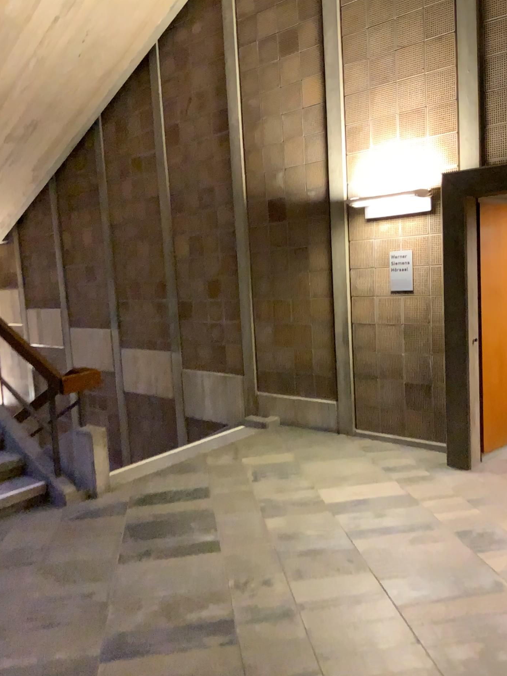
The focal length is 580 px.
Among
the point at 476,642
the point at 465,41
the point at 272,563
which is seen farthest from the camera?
the point at 465,41

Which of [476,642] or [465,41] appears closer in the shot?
[476,642]

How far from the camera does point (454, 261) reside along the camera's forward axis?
4451 millimetres

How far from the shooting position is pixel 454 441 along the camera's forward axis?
4.55m

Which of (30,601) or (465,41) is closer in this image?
(30,601)

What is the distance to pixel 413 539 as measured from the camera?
3360 millimetres

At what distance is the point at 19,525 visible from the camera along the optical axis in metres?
3.86

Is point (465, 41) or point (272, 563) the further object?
point (465, 41)

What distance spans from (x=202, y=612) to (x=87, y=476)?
1885mm

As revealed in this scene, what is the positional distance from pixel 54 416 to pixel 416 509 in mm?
2685

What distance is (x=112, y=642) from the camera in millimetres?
2570

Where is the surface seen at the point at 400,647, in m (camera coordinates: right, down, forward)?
(0.61, 1.29, 2.43)

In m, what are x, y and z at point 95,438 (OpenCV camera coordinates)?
(-1.19, 0.76, 4.35)

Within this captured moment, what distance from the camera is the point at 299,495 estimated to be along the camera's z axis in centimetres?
410

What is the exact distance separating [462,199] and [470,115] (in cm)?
66

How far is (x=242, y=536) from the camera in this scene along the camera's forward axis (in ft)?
11.6

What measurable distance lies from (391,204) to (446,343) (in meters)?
1.29

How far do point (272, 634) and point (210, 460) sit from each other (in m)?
2.44

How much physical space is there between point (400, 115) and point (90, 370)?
3276 millimetres

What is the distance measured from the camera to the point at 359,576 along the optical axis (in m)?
2.99

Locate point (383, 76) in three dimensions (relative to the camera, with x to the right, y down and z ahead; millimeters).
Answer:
(1096, -2193, 4838)

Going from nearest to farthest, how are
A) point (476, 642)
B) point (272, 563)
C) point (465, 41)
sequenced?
point (476, 642) → point (272, 563) → point (465, 41)

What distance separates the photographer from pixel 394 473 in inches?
174
